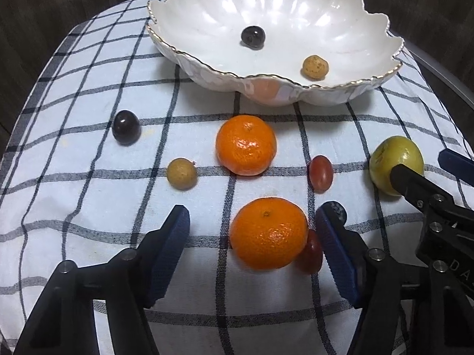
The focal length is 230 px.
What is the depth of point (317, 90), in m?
0.152
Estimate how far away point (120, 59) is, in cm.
24.0
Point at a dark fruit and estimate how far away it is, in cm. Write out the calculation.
Pixel: (252, 36)
Edges: (240, 37), (265, 37)
Size in the image = 265 − 240 = 25 px
True size ≈ 2.7 cm
Depth = focal length × true size ÷ size in the image = 230 × 2.7 ÷ 25 = 24.8 cm
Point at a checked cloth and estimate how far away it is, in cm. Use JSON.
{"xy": [65, 103], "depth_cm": 19.7}
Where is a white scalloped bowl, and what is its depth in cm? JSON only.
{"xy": [350, 16], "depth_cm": 26.8}
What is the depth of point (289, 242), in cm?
11.9
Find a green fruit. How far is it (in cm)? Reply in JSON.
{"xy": [394, 162], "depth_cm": 14.7}
